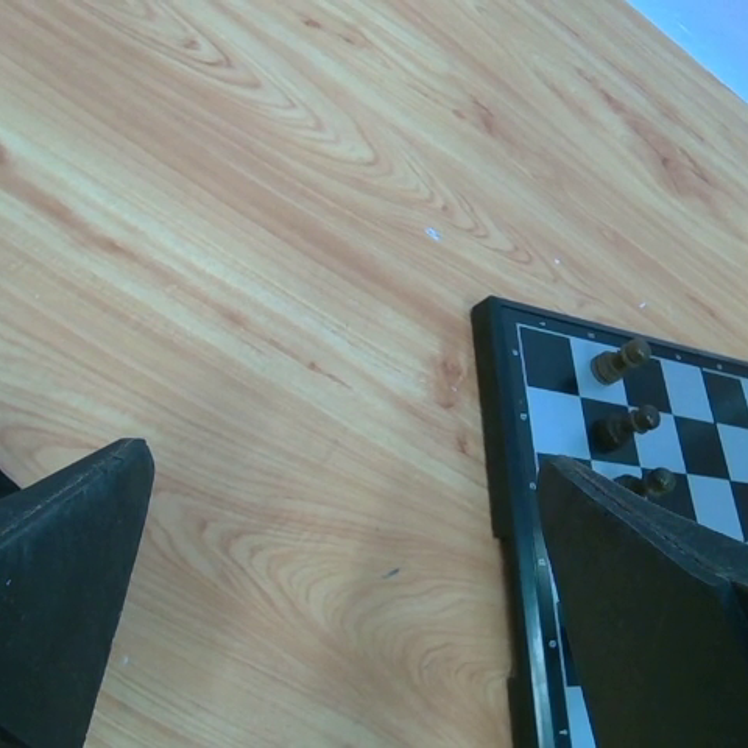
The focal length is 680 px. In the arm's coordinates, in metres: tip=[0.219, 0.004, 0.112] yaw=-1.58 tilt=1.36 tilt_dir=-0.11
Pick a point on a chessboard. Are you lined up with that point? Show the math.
Chessboard: at (730, 443)
Spot straight below the gripper: (215, 556)
Error right in the image ~ 0.266 m
Error up in the image ~ 0.084 m
Image right, in the arm's axes = (cos(yaw), sin(yaw)) = (cos(-1.58), sin(-1.58)) = (-0.009, -1.000)
Image up, in the arm's axes = (-sin(yaw), cos(yaw)) = (1.000, -0.009)
Move = error right * image right + error up * image up = 0.266 * (-0.009, -1.000) + 0.084 * (1.000, -0.009) = (0.082, -0.267) m
New position = tip + move = (0.219, 0.004) + (0.082, -0.267) = (0.301, -0.263) m
Distance to move = sqrt(0.082**2 + (-0.267)**2) = 0.279 m
Lined up (within 0.02 m)? 0.279 >= 0.02, so no
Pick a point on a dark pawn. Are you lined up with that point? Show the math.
Dark pawn: at (616, 362)
Spot straight below the gripper: (215, 556)
Error right in the image ~ 0.176 m
Error up in the image ~ 0.105 m
Image right, in the arm's axes = (cos(yaw), sin(yaw)) = (cos(-1.58), sin(-1.58)) = (-0.009, -1.000)
Image up, in the arm's axes = (-sin(yaw), cos(yaw)) = (1.000, -0.009)
Move = error right * image right + error up * image up = 0.176 * (-0.009, -1.000) + 0.105 * (1.000, -0.009) = (0.103, -0.177) m
New position = tip + move = (0.219, 0.004) + (0.103, -0.177) = (0.322, -0.173) m
Distance to move = sqrt(0.103**2 + (-0.177)**2) = 0.205 m
Lined up (within 0.02 m)? 0.205 >= 0.02, so no
